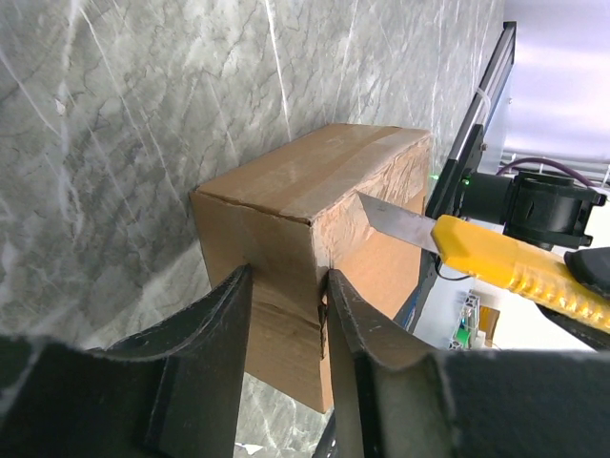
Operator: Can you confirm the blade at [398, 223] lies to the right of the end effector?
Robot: yes
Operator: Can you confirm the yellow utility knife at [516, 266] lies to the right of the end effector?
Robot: yes
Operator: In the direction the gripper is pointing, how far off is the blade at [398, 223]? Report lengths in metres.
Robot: 0.007 metres
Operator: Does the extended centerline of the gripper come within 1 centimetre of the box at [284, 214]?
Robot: no
